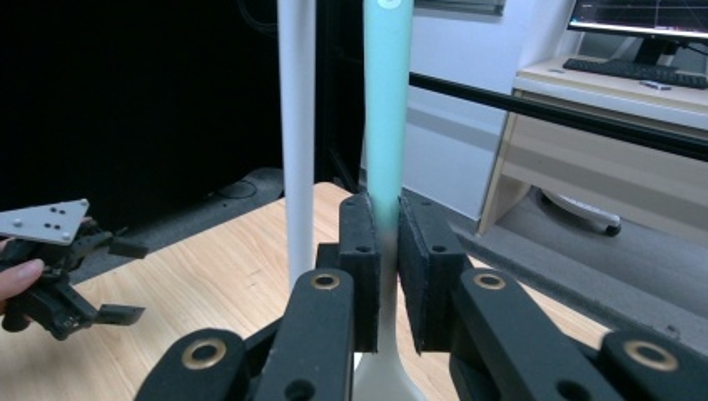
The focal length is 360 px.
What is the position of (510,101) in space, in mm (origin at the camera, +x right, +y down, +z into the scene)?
(463, -292, 1069)

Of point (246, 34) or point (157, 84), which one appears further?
point (246, 34)

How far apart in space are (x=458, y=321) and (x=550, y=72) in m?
1.497

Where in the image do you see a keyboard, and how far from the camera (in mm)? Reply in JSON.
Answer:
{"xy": [633, 71], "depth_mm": 1303}

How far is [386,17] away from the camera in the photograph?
0.250ft

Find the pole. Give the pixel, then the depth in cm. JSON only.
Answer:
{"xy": [298, 126], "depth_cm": 20.7}

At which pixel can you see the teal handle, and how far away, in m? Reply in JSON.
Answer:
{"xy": [386, 101], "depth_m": 0.085}

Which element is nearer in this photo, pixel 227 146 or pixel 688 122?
pixel 688 122

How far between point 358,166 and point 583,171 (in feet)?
3.114

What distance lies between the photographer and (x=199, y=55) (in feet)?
4.709

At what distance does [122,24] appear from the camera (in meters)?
1.198

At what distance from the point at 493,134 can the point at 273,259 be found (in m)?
1.187

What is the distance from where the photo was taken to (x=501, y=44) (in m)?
1.331

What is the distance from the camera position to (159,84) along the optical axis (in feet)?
4.487

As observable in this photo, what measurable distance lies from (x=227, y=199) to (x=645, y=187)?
1.745 meters

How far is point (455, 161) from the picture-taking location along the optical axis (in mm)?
1632

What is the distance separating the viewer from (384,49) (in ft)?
0.261

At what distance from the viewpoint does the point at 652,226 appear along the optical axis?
1.228m

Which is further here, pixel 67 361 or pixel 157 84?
pixel 157 84

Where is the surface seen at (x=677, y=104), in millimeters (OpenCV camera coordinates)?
(952, -281, 1060)
